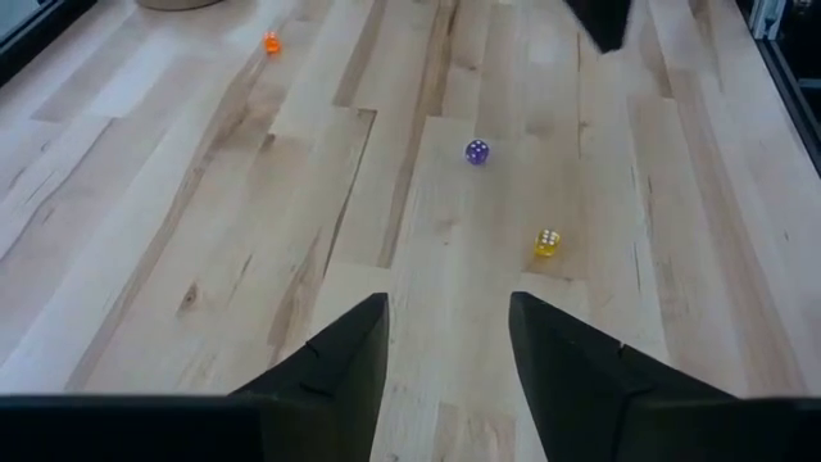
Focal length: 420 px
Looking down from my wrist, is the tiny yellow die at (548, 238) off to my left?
No
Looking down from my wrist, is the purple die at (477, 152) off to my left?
No
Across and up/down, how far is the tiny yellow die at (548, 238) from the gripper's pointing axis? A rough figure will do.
Right 8cm; down 4cm
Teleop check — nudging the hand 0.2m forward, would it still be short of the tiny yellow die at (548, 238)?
No
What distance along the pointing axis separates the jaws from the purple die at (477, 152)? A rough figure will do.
About 24cm
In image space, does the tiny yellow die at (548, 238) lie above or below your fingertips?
Above
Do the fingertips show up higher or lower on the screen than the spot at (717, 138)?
Lower
